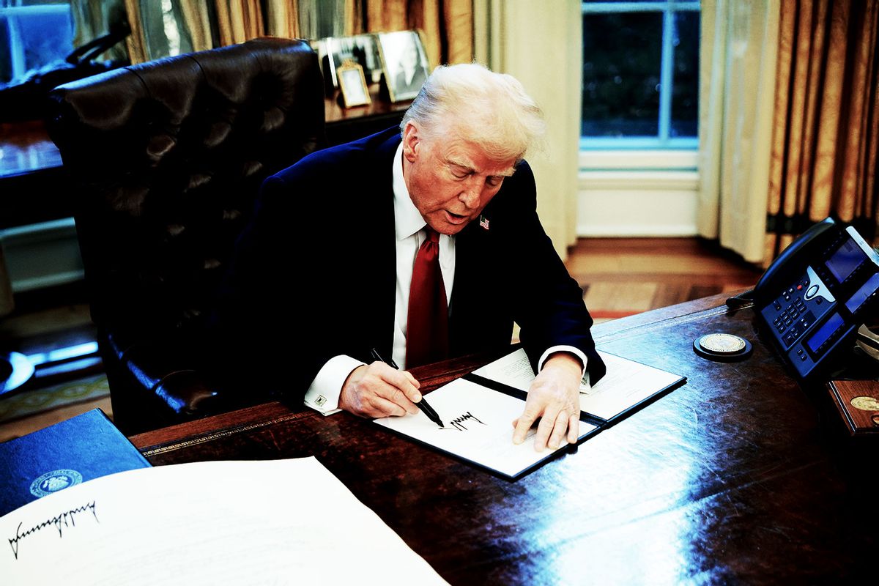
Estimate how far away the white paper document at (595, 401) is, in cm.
144.4
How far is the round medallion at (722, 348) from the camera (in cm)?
152.4
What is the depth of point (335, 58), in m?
3.18
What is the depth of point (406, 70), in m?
3.20
